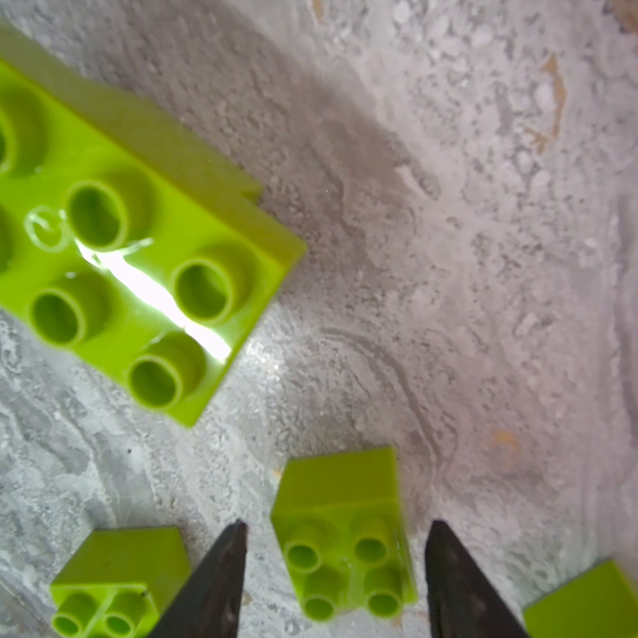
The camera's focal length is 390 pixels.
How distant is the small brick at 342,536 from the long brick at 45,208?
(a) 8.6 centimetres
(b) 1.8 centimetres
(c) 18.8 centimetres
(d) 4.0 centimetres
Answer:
a
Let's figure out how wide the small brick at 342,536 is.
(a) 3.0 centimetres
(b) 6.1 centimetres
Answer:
a
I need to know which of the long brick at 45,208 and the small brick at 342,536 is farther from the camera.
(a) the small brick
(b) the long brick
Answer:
a
